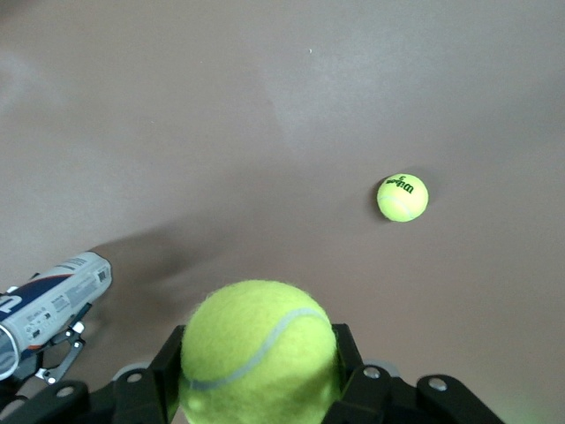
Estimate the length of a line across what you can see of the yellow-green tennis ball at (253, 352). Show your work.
Real size: about 5.6 cm
Edge pixels: (181, 352), (336, 352)
Size in the image = 336 - 181 = 155 px
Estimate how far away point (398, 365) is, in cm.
58.4
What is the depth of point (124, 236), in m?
0.536
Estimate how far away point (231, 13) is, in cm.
46.2
